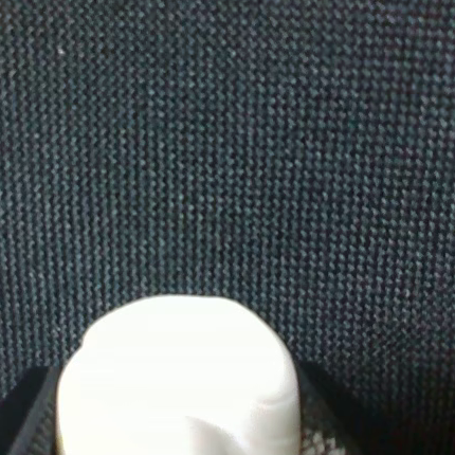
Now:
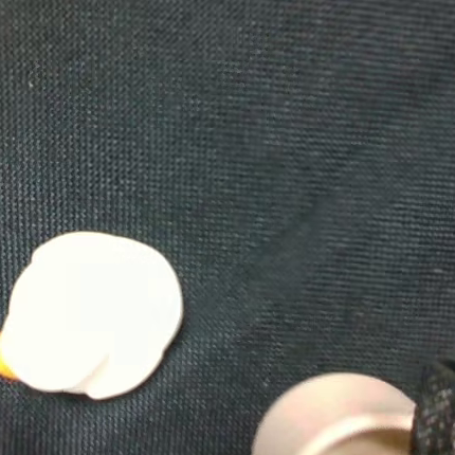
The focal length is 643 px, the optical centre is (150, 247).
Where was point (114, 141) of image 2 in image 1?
[191, 136]
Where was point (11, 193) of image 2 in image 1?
[35, 217]
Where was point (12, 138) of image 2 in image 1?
[34, 135]
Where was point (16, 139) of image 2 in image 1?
[41, 136]
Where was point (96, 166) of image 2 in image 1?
[163, 176]
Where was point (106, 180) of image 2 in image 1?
[177, 197]
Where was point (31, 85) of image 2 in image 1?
[61, 52]
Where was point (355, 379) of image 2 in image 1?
out of view
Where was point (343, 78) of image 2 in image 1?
out of view
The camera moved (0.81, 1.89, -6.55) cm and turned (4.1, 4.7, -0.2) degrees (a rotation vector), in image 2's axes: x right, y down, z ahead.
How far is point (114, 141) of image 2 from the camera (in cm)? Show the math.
Match in image 1: (191, 136)
Lens distortion: small
Corrected for the turn = (191, 136) rotated by (-4.1, -4.7, 0.2) degrees = (138, 183)
Disparity in y = 183 - 141 = 42 px
Pixels from centre = 183 - 247 = -64 px
Depth = (focal length × move down - pixels from centre × move ahead) / disparity = (643 × 1.89 - (-64) × (-6.55)) / 42 = (1215.27 - 419.2) / 42 = 796.07 / 42 = 19.0 cm
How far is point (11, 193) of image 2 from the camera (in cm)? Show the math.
Match in image 1: (35, 217)
Lens distortion: small
Corrected for the turn = (35, 217) rotated by (-4.1, -4.7, 0.2) degrees = (-20, 262)
Disparity in y = 262 - 193 = 69 px
Pixels from centre = 262 - 247 = 15 px
Depth = (focal length × move down - pixels from centre × move ahead) / disparity = (643 × 1.89 - 15 × (-6.55)) / 69 = (1215.27 - (-98.25)) / 69 = 1313.52 / 69 = 19.0 cm
